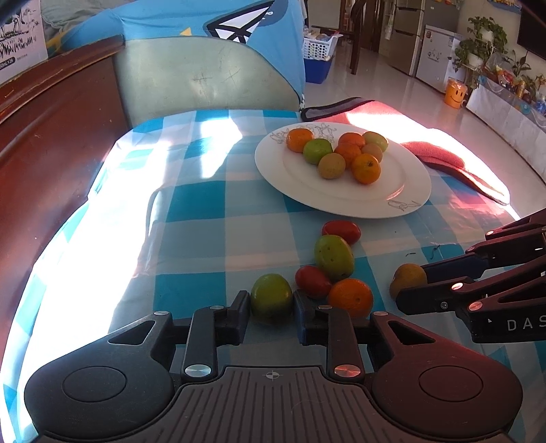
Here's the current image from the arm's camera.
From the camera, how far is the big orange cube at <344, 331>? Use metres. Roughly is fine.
Not in this picture.
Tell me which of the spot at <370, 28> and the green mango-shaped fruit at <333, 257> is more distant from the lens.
The spot at <370, 28>.
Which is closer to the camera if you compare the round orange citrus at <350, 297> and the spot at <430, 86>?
The round orange citrus at <350, 297>.
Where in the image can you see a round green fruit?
<272, 297>
